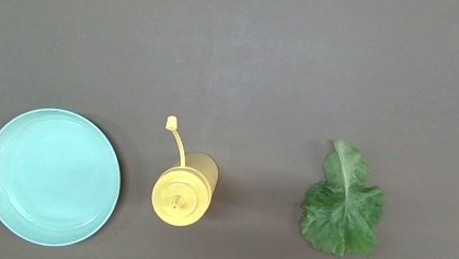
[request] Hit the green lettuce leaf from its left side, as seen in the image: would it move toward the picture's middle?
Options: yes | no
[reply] no
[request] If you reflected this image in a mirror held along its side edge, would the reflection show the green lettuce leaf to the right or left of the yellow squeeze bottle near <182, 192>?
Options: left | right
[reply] left
